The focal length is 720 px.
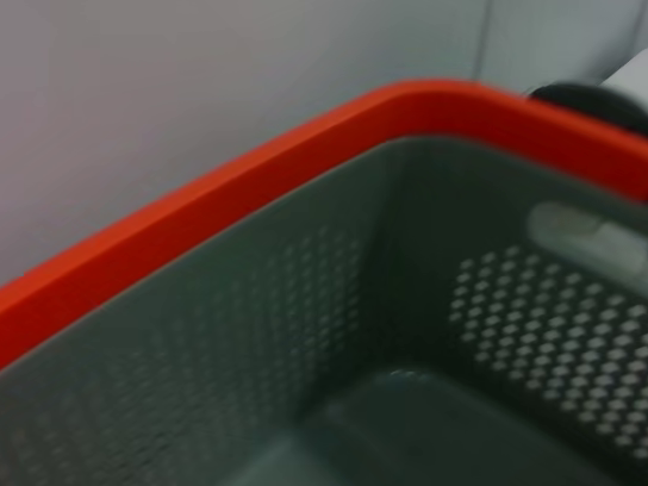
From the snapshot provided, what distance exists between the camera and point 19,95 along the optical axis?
9.30 inches

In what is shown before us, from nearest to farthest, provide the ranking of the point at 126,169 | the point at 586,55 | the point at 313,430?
the point at 126,169 → the point at 313,430 → the point at 586,55

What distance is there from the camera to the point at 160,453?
32.3cm

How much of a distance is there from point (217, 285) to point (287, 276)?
4.3 centimetres

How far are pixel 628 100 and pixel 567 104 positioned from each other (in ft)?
0.123

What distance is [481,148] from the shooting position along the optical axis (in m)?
0.329

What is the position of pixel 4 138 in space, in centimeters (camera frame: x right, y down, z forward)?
(-10.4, -3.4, 23.9)

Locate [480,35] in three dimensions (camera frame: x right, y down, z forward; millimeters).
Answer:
(98, -130, 462)

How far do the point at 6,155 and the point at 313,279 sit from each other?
0.150m

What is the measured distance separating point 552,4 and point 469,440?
1.045ft

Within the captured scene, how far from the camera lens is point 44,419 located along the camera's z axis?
0.257m

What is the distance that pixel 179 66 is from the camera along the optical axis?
0.281 m

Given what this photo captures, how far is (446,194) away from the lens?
0.349m

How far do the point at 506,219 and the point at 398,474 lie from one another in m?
0.149

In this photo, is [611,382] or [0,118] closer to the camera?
[0,118]

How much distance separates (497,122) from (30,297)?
0.203m

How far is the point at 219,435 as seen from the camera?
353 mm

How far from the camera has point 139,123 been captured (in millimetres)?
280

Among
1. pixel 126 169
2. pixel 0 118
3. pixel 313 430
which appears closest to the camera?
pixel 0 118

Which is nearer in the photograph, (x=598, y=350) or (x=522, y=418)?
(x=598, y=350)

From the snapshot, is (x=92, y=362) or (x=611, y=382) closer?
(x=92, y=362)

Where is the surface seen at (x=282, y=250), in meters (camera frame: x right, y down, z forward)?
(-0.018, 0.003, 0.316)

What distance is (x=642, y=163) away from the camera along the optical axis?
0.291 meters
